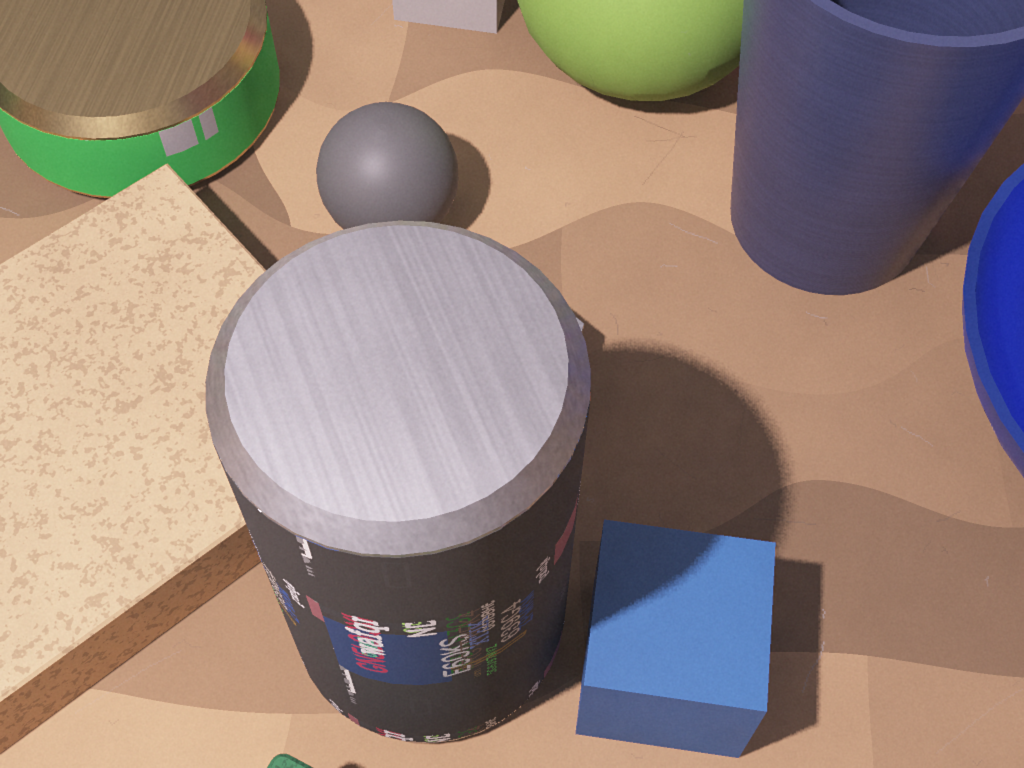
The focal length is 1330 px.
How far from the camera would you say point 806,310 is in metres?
0.38

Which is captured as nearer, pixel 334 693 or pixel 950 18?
pixel 334 693

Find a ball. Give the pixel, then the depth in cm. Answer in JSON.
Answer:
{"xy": [387, 167], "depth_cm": 35.5}

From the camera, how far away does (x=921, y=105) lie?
0.30 metres

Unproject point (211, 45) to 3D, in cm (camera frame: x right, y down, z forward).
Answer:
(-8.5, -9.6, 37.8)

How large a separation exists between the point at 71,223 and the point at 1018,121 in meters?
0.28

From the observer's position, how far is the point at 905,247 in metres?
0.36

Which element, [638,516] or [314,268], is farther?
[638,516]

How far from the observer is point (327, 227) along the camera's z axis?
0.39m

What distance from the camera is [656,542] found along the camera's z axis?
29.9cm

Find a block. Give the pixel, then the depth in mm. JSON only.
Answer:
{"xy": [677, 639], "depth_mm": 288}

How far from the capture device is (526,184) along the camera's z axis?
39.8cm

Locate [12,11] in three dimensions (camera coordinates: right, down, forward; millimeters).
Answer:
(-144, -107, 384)

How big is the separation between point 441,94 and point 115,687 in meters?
0.20

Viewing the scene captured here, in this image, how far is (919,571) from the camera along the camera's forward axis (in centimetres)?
33.8

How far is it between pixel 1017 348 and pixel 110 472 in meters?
0.24

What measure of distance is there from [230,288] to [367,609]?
0.14 metres

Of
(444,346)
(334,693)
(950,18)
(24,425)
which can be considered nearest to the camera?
(444,346)

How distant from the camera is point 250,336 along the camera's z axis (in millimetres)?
228
